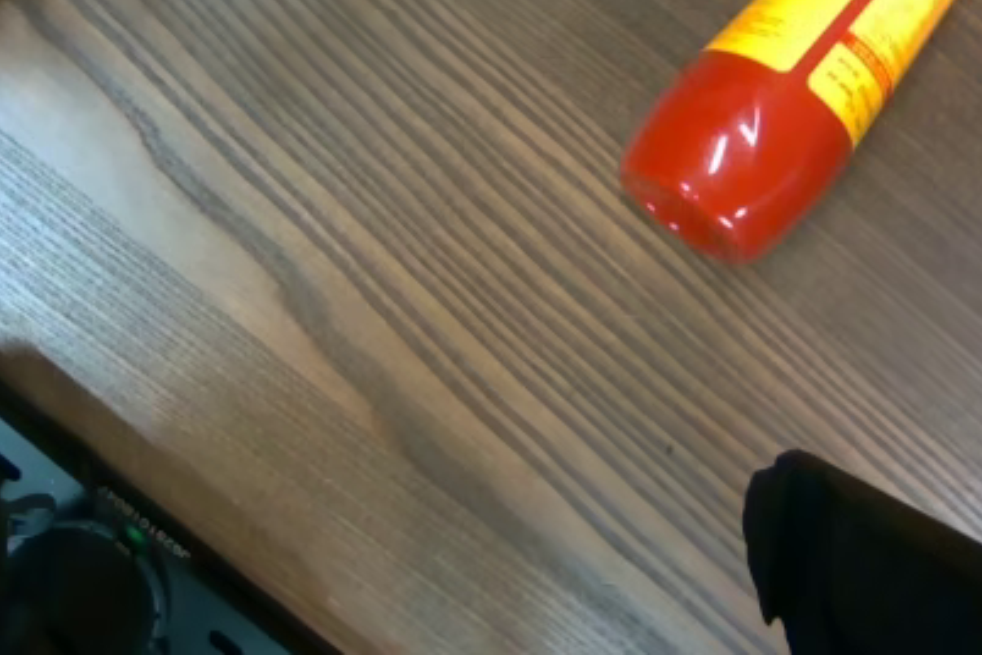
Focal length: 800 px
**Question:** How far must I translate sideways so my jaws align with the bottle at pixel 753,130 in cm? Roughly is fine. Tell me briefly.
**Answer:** Around 12 cm right.

